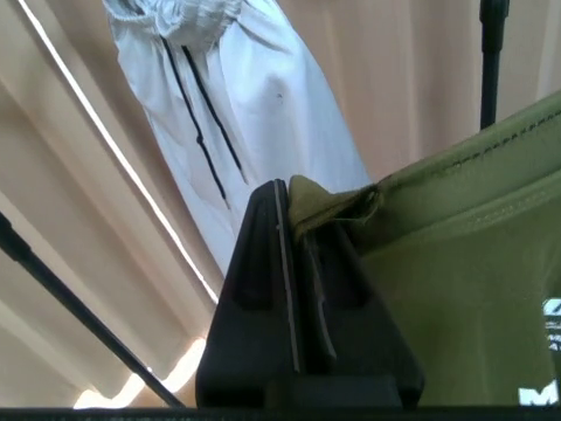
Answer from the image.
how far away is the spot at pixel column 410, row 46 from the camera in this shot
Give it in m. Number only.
0.733
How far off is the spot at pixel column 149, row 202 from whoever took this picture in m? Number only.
0.751
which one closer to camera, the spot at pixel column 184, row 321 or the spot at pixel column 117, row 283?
spot at pixel column 117, row 283
